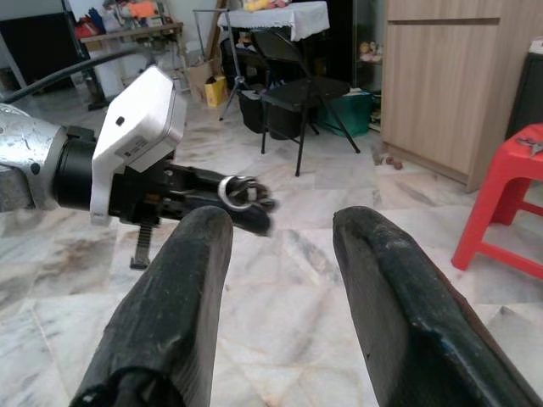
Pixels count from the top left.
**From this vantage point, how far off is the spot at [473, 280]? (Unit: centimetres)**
about 110.3 cm

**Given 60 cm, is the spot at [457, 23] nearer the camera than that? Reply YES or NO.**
NO

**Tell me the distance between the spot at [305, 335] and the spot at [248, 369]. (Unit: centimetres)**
about 19.2 cm

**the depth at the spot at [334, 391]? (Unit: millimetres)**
about 890 mm

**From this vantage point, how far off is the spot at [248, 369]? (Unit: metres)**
about 0.963 m

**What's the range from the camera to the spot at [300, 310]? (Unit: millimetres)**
about 1093 mm

